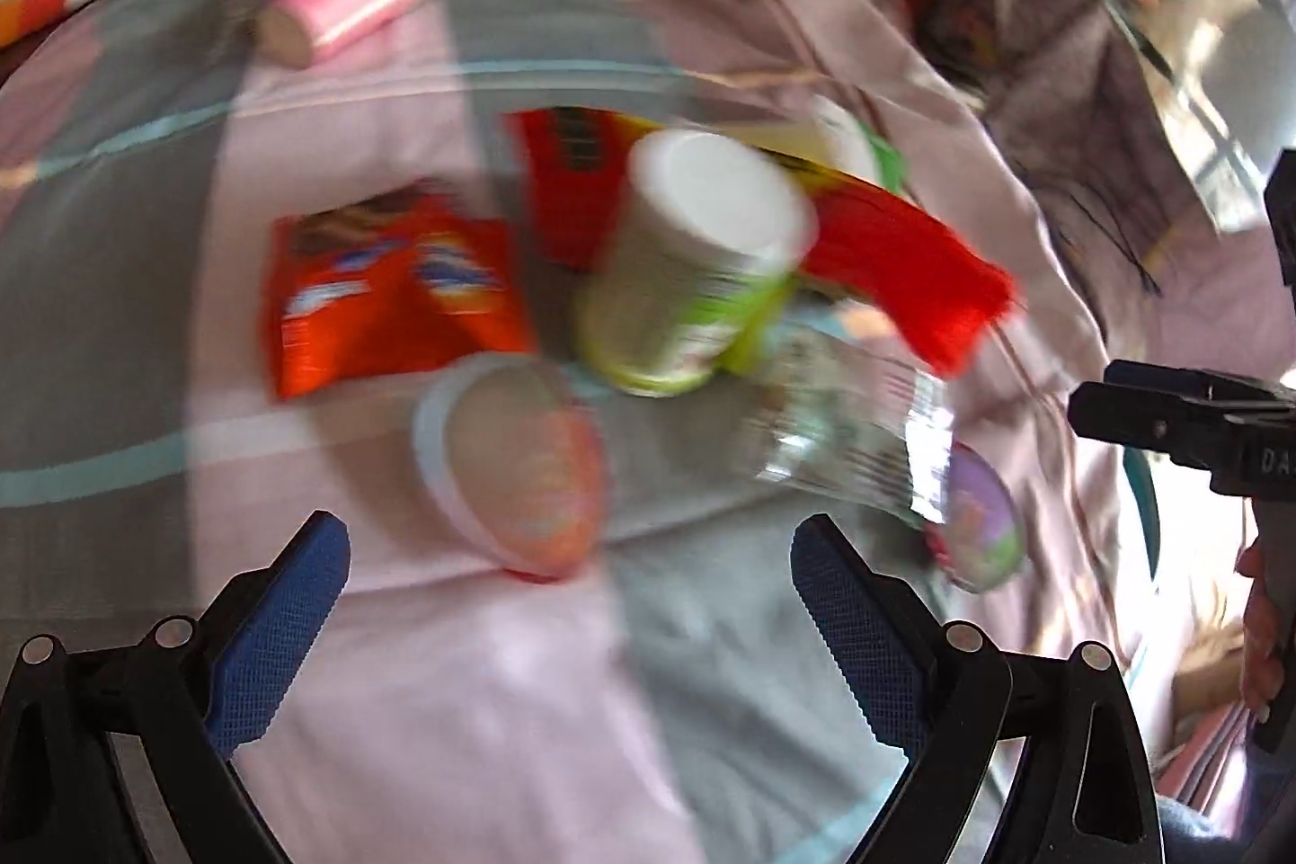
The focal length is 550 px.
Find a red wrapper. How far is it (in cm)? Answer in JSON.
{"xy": [896, 262], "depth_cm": 17.3}
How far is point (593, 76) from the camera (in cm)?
31.1
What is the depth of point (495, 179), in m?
0.25
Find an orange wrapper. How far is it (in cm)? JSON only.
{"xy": [386, 296], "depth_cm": 16.9}
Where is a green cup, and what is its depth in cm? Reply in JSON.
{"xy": [690, 270], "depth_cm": 14.4}
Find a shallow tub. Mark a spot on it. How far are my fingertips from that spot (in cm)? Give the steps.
Where the fingertips would meet: at (565, 511), depth ~ 13.1 cm
Shallow tub: at (515, 467), depth ~ 16.2 cm
Forward = object depth - fingertip depth = 16.2 - 13.1 = 3.1 cm
Right of the fingertips ~ -1.5 cm
Down from the fingertips ~ -0.5 cm
Straight-line distance = sqrt(forward**2 + right**2 + down**2) = sqrt(3.1**2 + (-1.5)**2 + (-0.5)**2) = 3.5 cm
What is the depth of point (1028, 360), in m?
0.27
